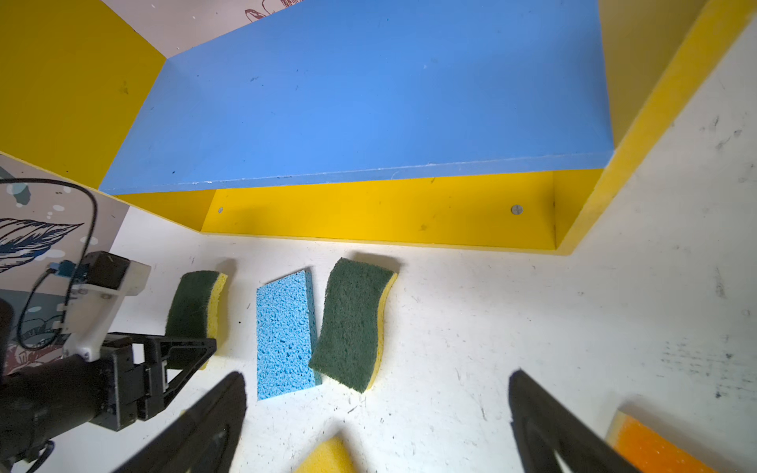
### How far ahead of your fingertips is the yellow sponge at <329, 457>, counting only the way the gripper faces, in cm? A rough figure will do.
6 centimeters

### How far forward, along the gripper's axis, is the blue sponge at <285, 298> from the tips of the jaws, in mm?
190 millimeters

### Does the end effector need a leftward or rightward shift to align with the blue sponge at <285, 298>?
Left

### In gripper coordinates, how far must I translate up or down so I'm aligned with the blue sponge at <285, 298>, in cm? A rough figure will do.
Down: 12 centimeters

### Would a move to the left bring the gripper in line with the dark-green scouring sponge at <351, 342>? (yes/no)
Yes

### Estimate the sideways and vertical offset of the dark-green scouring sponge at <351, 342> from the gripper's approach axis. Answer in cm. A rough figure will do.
Left: 3 centimeters, down: 12 centimeters

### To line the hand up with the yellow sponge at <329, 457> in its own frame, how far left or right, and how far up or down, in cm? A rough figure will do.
Left: 4 centimeters, down: 18 centimeters

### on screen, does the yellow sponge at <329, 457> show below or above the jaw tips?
Below

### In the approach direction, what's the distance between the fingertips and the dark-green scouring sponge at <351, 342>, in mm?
126 millimeters

